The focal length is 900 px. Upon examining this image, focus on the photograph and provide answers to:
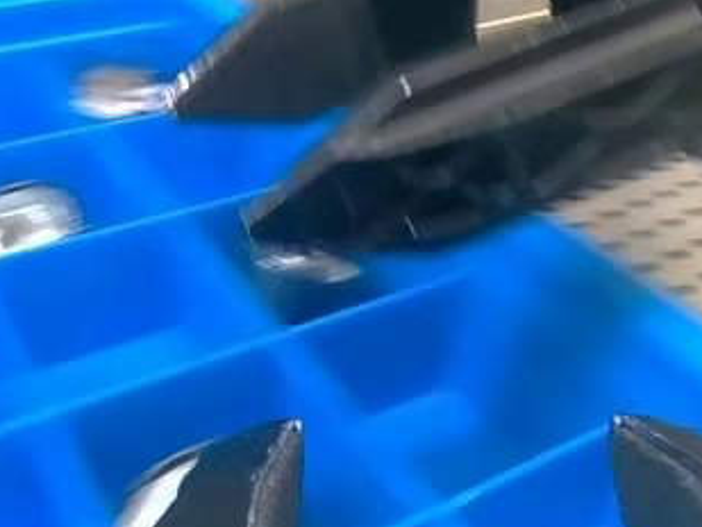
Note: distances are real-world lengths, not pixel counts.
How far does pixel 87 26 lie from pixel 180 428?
0.175 metres

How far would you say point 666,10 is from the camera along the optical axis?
14.9 cm

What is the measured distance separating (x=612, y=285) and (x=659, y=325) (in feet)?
0.053

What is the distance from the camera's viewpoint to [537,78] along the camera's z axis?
14.4 cm

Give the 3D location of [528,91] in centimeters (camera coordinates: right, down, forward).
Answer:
(2.8, -2.7, 14.2)

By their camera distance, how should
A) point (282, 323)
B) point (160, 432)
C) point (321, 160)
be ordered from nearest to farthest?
point (321, 160)
point (160, 432)
point (282, 323)

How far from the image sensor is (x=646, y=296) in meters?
0.189

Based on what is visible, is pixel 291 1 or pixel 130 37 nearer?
pixel 291 1

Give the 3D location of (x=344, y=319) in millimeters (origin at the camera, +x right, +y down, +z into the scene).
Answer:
(-1, 13, 202)

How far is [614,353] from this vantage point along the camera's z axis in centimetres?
18.6

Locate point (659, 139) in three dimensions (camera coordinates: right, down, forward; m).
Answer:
(0.054, -0.021, 0.157)

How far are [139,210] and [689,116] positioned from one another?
5.87 inches

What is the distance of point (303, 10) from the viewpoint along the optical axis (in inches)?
7.99

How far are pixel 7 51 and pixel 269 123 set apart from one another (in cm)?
13.1

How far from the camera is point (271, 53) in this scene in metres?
0.204

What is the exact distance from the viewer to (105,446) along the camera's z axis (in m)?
0.182

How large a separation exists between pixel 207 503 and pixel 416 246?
3.56 inches

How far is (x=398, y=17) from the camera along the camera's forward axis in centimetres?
20.8

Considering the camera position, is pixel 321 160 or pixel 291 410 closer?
pixel 321 160

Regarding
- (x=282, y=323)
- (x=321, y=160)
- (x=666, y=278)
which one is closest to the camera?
(x=321, y=160)

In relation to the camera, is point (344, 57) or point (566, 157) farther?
point (344, 57)

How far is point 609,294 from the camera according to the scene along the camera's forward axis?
0.625 ft

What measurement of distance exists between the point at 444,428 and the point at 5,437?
0.104 m
